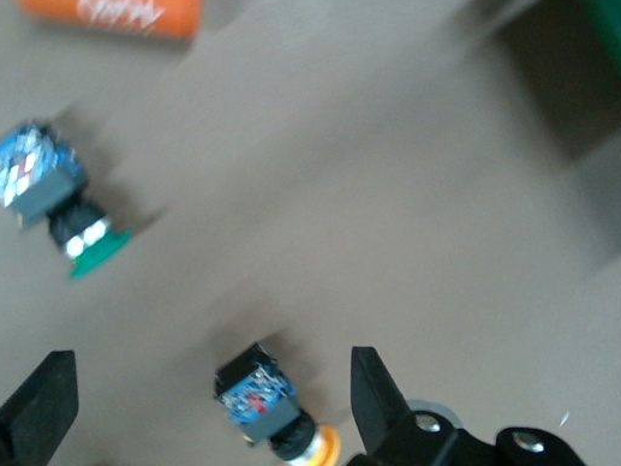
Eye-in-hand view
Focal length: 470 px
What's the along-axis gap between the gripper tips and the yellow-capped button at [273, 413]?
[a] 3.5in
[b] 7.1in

[a] 3.5in

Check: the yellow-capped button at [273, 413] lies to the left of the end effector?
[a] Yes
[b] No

[b] No

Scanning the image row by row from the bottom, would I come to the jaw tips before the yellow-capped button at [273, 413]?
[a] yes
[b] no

[b] no

